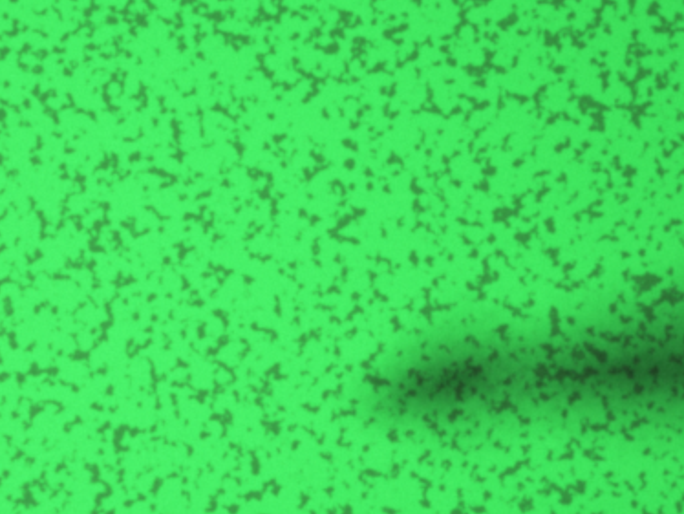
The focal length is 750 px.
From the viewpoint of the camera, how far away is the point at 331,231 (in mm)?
266

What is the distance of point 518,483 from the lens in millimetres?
272

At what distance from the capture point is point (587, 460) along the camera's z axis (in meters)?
0.275

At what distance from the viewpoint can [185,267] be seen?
0.260m

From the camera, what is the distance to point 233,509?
261 mm

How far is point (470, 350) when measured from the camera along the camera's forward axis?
27.1 cm

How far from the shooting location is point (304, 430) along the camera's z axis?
0.264m

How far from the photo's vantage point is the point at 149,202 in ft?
0.849
